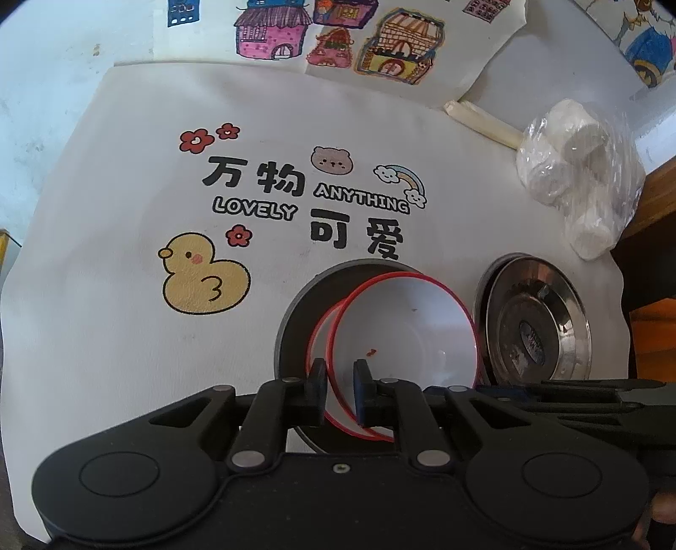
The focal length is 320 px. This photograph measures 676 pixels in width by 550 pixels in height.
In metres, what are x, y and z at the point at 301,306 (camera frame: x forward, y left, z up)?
(0.164, 0.021, -0.008)

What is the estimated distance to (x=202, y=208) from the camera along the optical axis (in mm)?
224

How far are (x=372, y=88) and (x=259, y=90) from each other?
13.7cm

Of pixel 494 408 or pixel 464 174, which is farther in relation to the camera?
pixel 464 174

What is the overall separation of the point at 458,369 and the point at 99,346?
237 mm

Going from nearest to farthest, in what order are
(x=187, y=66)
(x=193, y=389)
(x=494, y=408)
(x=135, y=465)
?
1. (x=135, y=465)
2. (x=494, y=408)
3. (x=193, y=389)
4. (x=187, y=66)

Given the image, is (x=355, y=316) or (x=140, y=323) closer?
(x=355, y=316)

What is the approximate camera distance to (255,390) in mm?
199

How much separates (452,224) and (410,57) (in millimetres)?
203

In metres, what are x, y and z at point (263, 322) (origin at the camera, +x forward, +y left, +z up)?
(0.214, 0.054, -0.021)

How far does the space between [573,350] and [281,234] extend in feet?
1.03

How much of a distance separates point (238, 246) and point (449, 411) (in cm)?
18.8

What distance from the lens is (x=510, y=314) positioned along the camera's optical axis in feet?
0.87

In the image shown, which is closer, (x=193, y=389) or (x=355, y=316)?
(x=355, y=316)

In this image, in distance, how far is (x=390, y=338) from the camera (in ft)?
0.58

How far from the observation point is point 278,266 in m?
0.23

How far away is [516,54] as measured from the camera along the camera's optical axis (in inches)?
9.97

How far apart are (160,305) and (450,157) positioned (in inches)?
12.85

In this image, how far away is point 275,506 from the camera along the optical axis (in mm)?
46

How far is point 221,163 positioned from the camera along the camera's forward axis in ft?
0.79

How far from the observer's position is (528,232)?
331mm

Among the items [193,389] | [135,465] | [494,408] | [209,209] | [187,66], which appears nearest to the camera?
[135,465]

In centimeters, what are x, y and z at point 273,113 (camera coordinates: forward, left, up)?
(27.2, 6.7, 17.5)
